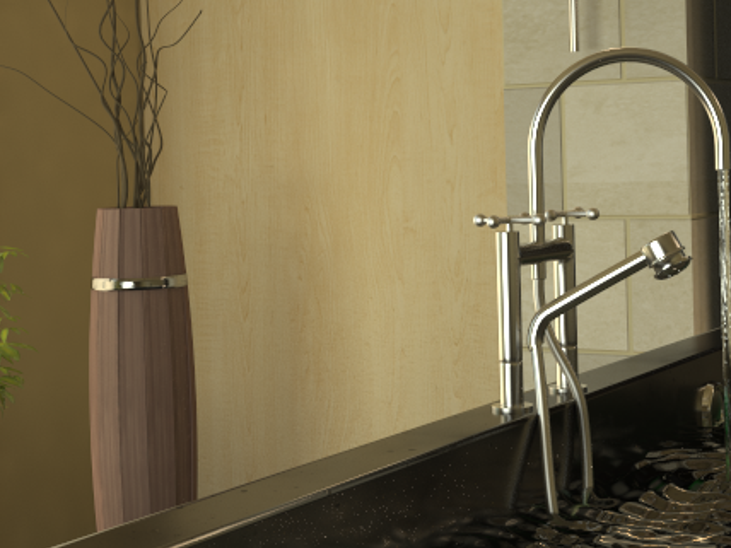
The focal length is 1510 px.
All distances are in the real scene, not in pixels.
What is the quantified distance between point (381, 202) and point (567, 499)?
2.29 metres

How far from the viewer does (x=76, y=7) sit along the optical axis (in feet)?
14.2

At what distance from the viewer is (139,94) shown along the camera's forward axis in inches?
142

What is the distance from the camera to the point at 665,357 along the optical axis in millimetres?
2341

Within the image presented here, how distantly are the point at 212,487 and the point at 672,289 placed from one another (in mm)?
1740

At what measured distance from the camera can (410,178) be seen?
408cm

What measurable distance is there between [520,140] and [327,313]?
3.18 feet

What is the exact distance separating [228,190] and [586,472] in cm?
260

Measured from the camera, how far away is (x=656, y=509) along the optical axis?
6.02ft

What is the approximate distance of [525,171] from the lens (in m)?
3.53

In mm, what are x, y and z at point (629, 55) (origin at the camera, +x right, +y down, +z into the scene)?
(342, -283, 1936)

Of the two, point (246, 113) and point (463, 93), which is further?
point (246, 113)

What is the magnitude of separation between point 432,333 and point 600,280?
2.22 metres

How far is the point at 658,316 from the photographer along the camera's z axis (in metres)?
3.38

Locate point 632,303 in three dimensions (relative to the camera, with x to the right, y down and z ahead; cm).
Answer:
(61, 7, 341)

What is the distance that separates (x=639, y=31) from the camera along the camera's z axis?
334 cm

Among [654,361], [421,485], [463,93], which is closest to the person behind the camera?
[421,485]

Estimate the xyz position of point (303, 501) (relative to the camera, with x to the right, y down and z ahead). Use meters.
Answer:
(-0.06, 0.22, 1.47)

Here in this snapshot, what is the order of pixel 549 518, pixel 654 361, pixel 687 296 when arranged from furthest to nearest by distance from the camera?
1. pixel 687 296
2. pixel 654 361
3. pixel 549 518

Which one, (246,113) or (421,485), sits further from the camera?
(246,113)

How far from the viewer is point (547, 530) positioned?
176cm

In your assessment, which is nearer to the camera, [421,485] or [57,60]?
[421,485]

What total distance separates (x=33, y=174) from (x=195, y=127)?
51cm
